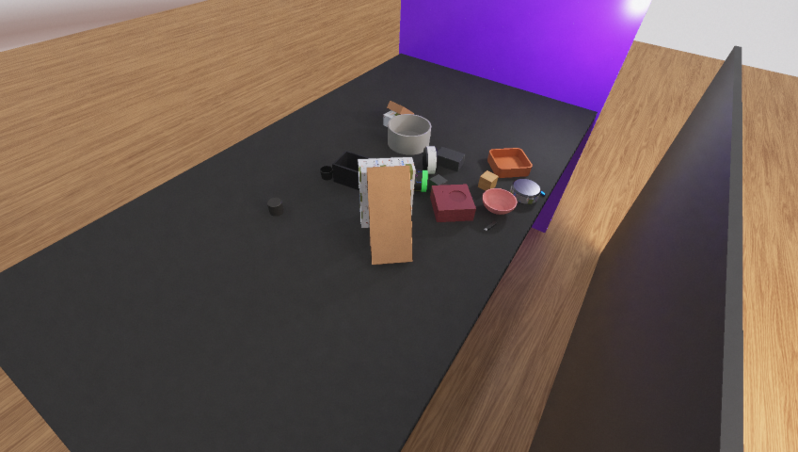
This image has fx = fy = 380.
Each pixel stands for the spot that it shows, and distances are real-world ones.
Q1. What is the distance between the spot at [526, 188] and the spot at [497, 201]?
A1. 9.5 cm

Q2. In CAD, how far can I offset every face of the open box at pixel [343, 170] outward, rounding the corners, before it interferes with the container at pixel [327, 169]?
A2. 1.1 cm

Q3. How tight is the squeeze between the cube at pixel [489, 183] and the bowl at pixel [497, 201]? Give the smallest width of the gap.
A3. 2.8 cm

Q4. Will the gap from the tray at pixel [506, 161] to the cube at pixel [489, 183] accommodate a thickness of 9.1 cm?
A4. no

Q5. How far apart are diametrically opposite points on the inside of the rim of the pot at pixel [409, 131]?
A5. 13.6 cm

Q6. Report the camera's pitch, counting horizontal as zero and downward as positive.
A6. 45 deg

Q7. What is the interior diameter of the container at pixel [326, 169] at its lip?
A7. 3.5 cm

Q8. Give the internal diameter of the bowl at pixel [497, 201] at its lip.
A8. 9.2 cm

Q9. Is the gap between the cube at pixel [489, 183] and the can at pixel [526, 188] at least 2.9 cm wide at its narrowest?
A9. yes

